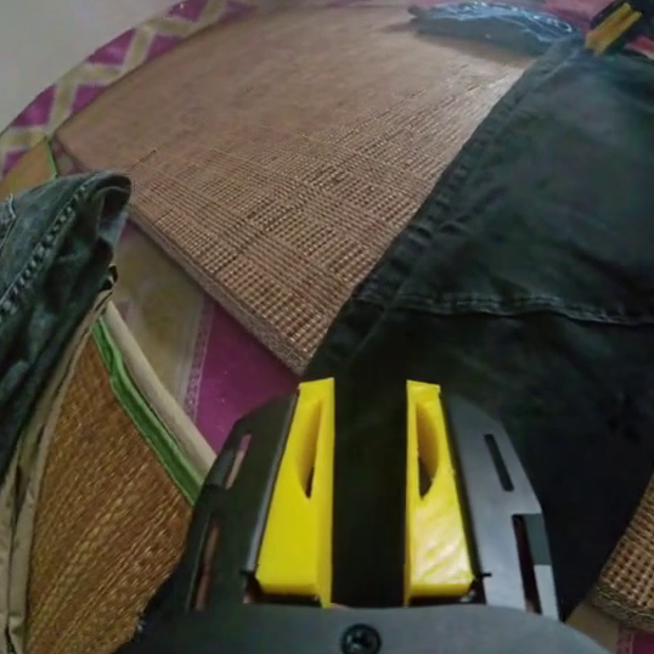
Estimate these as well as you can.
1. Between pixel 243,225 and pixel 192,400, what's closest to the camera?
(1) pixel 243,225
(2) pixel 192,400
2
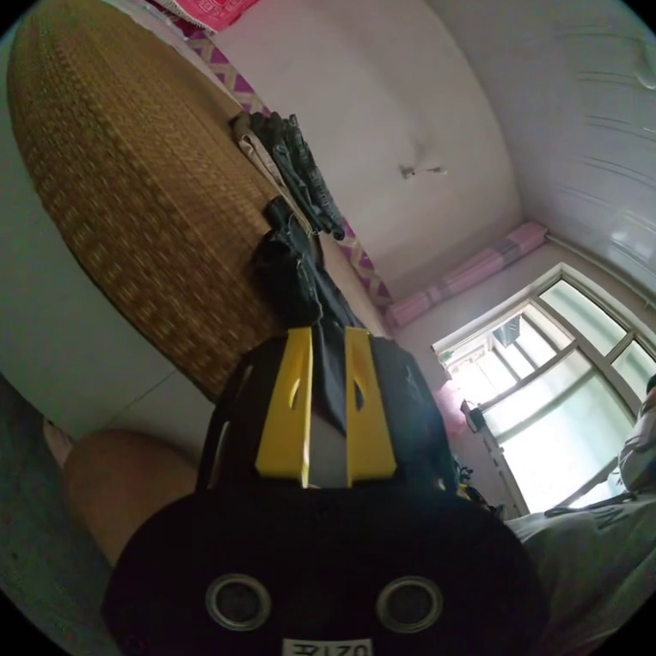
2. Between pixel 410,172 and pixel 480,244, what's closest to the camera?
(1) pixel 410,172
(2) pixel 480,244
1
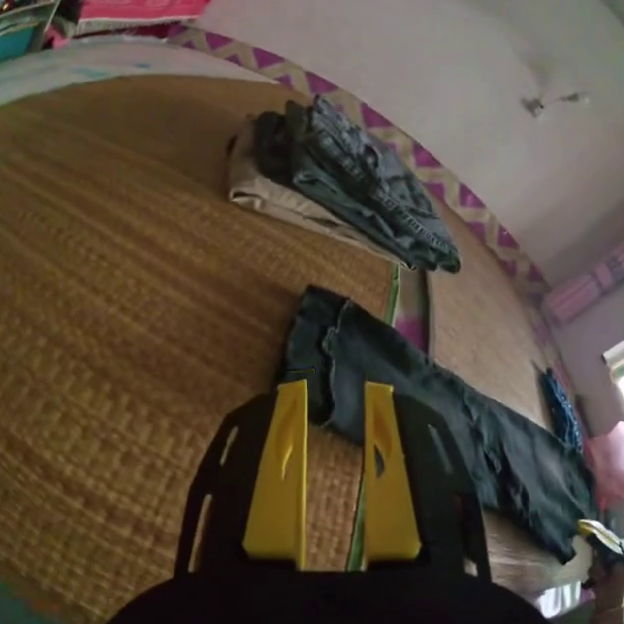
3. Between pixel 379,366 and pixel 489,142, what's closest to the camera?
(1) pixel 489,142
(2) pixel 379,366
2
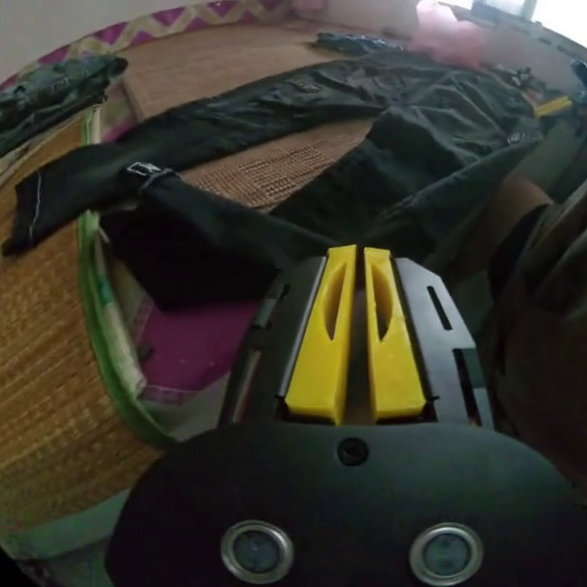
4. Between pixel 422,10 and pixel 346,11, what's closest to the camera?
(1) pixel 422,10
(2) pixel 346,11
1
